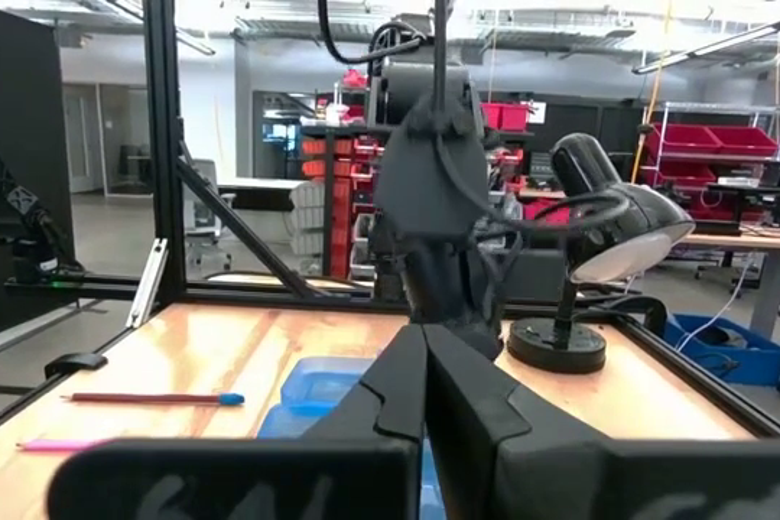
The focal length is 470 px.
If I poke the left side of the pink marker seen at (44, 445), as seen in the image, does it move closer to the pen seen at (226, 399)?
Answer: yes
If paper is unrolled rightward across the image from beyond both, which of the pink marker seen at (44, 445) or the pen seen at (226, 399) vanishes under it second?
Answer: the pen
